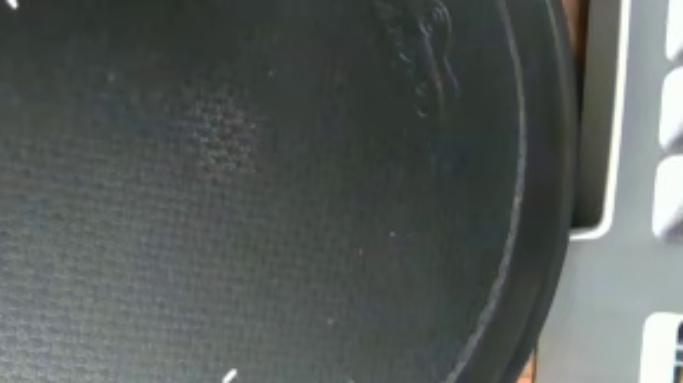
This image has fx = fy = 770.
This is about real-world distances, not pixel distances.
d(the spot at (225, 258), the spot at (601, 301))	18.9 cm.
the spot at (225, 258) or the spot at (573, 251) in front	The spot at (225, 258).
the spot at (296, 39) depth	33.3 cm.
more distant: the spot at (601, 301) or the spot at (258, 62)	The spot at (601, 301).
